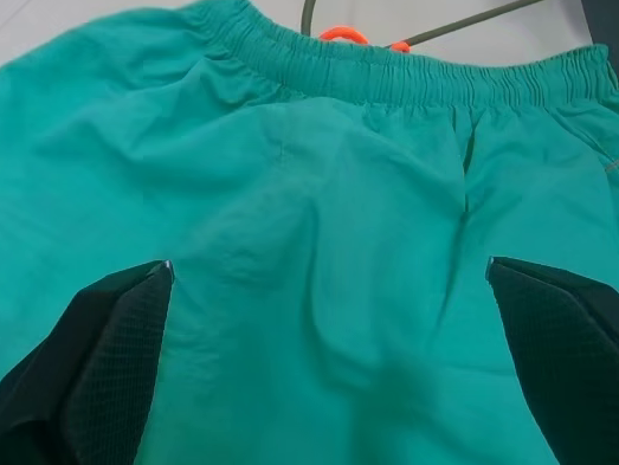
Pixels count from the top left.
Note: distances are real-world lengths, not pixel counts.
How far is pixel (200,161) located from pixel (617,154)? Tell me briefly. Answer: Roughly 17.7 cm in a straight line.
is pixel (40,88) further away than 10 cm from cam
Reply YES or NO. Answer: YES.
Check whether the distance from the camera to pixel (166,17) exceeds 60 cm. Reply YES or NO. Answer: NO.
